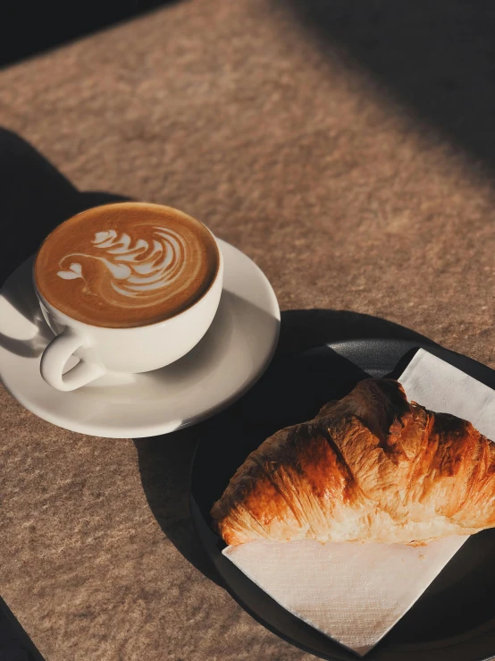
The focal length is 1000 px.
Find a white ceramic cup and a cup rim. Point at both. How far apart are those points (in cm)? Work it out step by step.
White ceramic cup: pixel (122, 340), depth ≈ 50.2 cm
Cup rim: pixel (130, 328), depth ≈ 49.9 cm
Gap across the image ≈ 0.7 cm
Depth gap = 50.2 − 49.9 = 0.3 cm
Straight-line distance = √(gap across the image² + depth gap²) = √(0.7² + 0.3²) = 0.8 cm
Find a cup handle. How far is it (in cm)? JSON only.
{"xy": [60, 360], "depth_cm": 49.9}
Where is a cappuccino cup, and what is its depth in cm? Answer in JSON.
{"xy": [124, 290], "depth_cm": 52.0}
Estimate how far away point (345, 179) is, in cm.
71.4
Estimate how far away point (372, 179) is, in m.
0.71
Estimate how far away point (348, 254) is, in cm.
66.1
